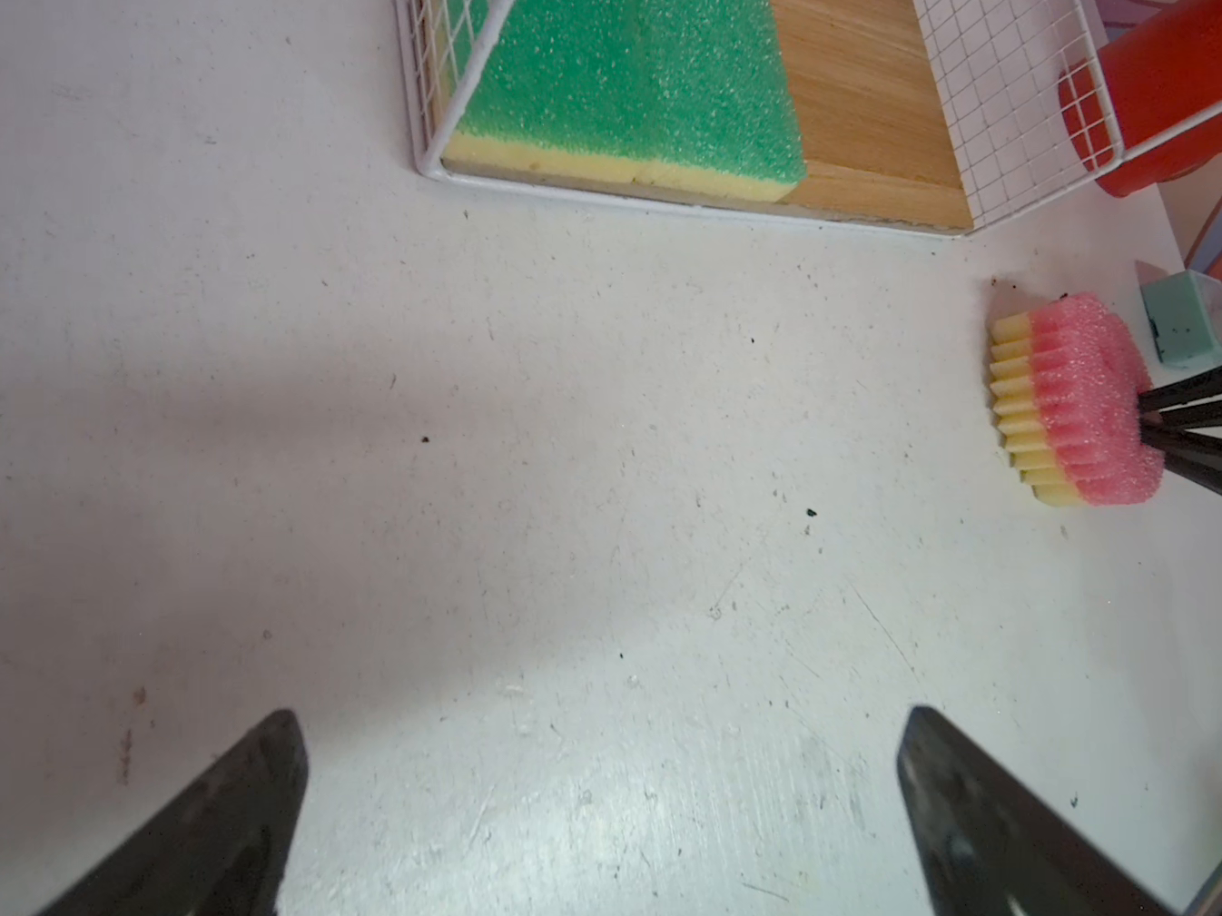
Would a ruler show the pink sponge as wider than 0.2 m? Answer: Nope.
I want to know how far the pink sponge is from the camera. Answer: 0.303 m.
